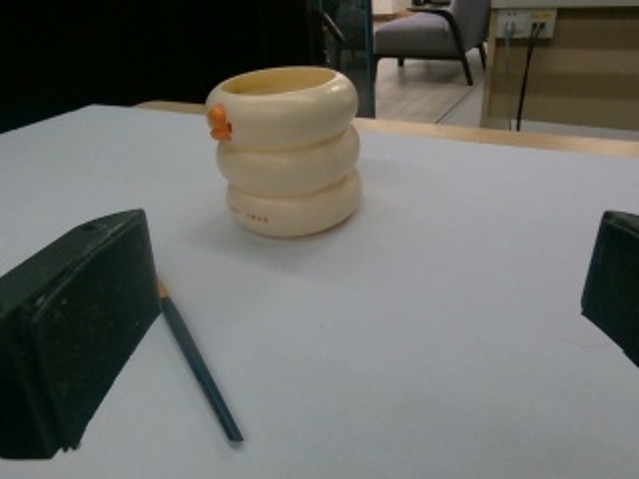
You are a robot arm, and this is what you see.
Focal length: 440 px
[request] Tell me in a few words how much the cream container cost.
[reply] Can't tell from the photo.
[request] How far from the chair at <434, 34> is the holder at <286, 150>?
[reply] about 121.3 inches
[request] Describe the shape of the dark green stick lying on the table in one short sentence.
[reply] It is long, thin and straight.
[request] Say whether the holder at <286, 150> sits closer to the lens than the chair at <434, 34> does.
[reply] yep
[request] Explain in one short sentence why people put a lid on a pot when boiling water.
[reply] A lid traps heat, so the water boils faster.
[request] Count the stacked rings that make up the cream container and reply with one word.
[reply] Three
[request] Is it the case that the desk at <480, 278> lies farther from the camera than the spot at pixel <410, 406>?
[reply] yep
